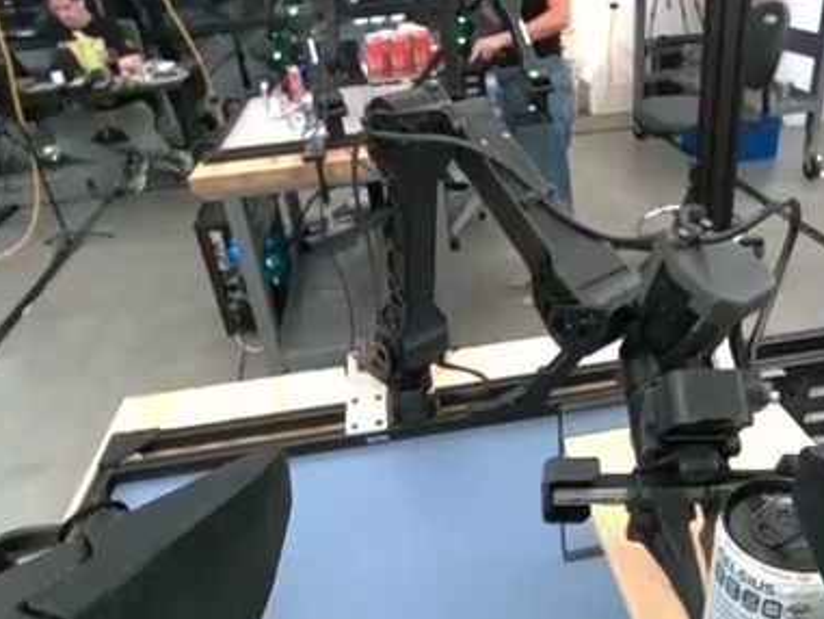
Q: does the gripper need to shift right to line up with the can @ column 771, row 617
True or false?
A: True
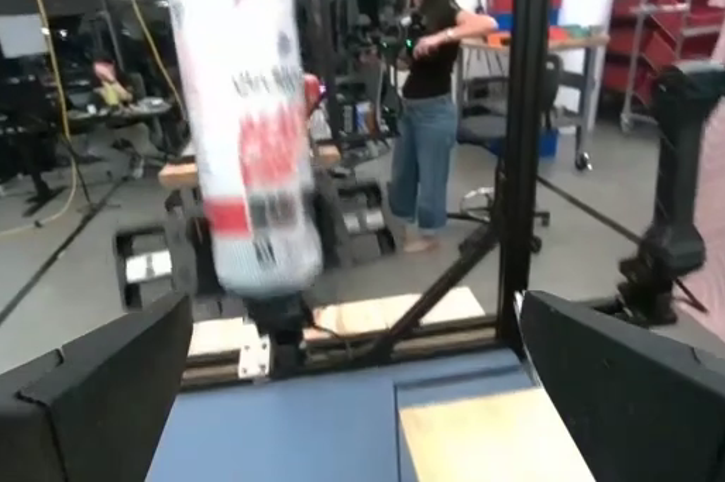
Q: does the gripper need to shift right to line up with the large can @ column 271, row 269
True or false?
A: False
